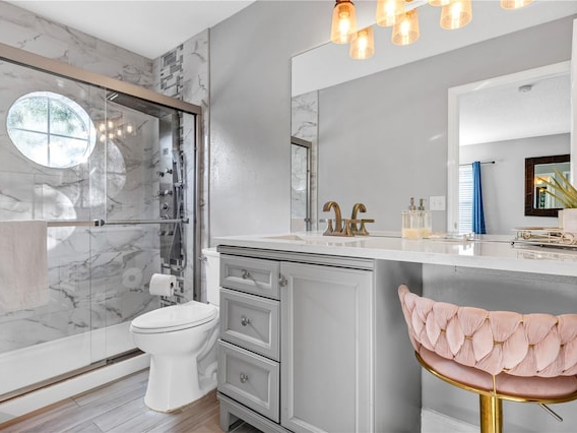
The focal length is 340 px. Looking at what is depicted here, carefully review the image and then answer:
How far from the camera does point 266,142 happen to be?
2.23m

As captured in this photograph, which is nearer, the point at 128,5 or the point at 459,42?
the point at 459,42

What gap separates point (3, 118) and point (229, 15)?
1640 mm

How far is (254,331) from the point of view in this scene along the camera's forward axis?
4.78ft

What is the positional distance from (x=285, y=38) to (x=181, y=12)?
2.89ft

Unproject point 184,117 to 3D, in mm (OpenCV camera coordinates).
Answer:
(-825, -783, 2630)

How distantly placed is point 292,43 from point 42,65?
1.44 metres

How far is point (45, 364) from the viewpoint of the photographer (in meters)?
2.02

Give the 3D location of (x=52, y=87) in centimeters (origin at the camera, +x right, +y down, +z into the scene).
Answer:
(-149, -81, 207)

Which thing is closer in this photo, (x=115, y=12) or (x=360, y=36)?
(x=360, y=36)

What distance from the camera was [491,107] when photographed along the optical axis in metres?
1.38

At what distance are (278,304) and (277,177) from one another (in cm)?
101

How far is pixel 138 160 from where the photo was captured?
95.2 inches

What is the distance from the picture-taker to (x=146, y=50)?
2.94 metres

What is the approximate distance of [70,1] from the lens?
2.24 meters

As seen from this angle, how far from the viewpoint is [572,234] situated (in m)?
1.03

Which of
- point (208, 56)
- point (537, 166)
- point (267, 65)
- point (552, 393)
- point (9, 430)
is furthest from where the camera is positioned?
point (208, 56)

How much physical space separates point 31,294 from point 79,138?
1083 mm

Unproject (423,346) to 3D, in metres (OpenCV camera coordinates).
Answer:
(0.41, 0.39, 1.03)

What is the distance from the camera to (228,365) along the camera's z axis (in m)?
1.56

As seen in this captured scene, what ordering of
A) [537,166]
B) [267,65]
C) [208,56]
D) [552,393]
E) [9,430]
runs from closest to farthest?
1. [552,393]
2. [537,166]
3. [9,430]
4. [267,65]
5. [208,56]

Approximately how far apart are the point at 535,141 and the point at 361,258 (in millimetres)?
804
